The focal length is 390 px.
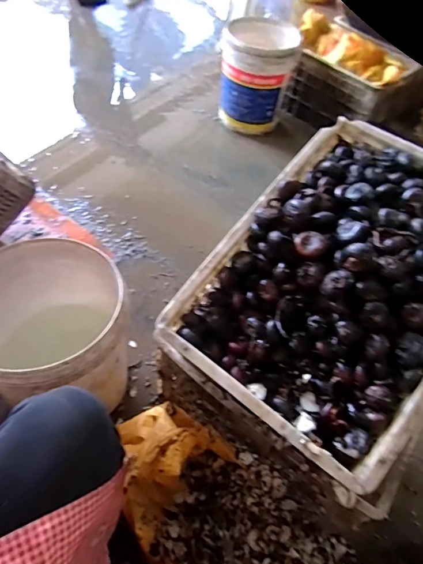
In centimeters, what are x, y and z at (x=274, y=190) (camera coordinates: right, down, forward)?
(10.5, -15.4, 66.2)

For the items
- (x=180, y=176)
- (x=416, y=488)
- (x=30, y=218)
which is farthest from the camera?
(x=180, y=176)

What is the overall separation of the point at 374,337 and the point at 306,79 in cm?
163.4

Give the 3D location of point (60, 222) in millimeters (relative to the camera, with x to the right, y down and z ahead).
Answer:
(-518, -204, 1347)

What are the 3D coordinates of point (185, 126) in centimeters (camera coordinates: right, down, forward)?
(-12.3, -72.9, 183.8)

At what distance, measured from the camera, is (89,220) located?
1.373 m

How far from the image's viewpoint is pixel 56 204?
4.581ft

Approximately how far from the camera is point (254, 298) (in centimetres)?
62.6

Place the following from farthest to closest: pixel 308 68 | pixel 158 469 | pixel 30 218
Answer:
1. pixel 308 68
2. pixel 30 218
3. pixel 158 469

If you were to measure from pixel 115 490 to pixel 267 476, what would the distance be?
38.5 cm

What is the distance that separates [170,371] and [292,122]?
1561 mm

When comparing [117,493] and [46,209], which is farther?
[46,209]

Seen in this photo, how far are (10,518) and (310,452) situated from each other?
1.167 ft

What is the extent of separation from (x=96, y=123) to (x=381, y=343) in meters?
1.632

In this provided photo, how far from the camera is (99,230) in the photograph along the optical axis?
1.349m

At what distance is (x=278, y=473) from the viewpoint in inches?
31.41

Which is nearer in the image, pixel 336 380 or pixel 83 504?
pixel 83 504

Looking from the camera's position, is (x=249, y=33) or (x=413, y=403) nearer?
(x=413, y=403)

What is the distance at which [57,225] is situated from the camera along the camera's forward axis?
1334mm

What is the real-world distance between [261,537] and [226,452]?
0.537 feet

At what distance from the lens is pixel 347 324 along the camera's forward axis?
0.547 metres

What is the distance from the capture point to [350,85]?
5.402ft

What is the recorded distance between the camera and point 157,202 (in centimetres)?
148.8
